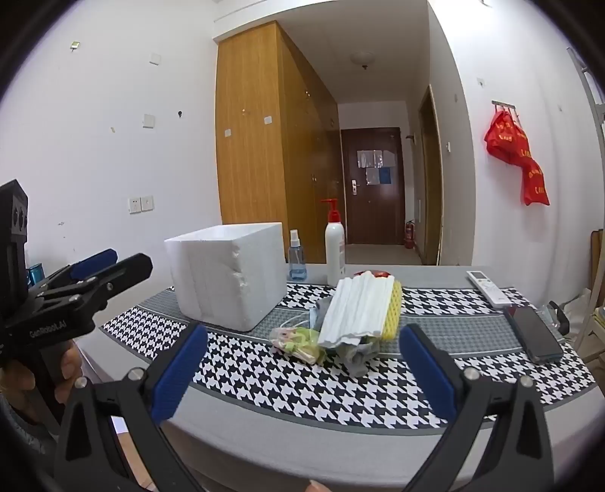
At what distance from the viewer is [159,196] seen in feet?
3.961

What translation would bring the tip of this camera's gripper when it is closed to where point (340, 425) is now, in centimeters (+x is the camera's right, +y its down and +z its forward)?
(3.7, 13.4, 6.0)

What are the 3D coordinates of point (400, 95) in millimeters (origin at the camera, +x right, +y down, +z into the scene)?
(1586, -2630, 2851)

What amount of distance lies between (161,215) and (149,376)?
57.71 inches

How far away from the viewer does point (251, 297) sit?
0.374 m

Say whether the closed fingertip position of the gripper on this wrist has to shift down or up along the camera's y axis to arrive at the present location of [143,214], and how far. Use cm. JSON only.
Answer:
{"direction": "up", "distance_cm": 29.1}

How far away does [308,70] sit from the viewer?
1950 mm

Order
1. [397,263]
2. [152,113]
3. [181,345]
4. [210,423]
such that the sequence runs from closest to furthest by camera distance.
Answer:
[181,345] → [210,423] → [152,113] → [397,263]

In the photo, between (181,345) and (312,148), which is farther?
(312,148)

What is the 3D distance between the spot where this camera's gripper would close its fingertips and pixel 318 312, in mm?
231

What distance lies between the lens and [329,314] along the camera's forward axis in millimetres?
312

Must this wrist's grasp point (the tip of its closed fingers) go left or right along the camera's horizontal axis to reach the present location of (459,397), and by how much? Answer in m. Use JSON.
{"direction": "right", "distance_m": 0.052}

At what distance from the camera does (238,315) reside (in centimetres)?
36.2

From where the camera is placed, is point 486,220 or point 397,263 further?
point 397,263

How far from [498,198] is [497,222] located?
152 millimetres

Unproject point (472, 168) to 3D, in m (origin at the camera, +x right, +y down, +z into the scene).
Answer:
(1.042, -0.546, 1.064)

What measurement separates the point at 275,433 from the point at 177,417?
0.118m

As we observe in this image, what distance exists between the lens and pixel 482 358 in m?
0.229

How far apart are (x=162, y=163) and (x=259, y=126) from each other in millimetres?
742

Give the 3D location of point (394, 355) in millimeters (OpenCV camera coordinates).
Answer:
(127, 136, 284)

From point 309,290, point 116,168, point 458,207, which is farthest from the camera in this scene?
point 458,207

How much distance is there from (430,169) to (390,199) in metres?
1.305

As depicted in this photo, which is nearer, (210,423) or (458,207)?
(210,423)

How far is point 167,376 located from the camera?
0.217 ft

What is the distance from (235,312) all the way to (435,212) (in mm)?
2801

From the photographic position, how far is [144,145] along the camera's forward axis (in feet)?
3.365

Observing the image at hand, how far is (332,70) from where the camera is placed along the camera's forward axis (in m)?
2.225
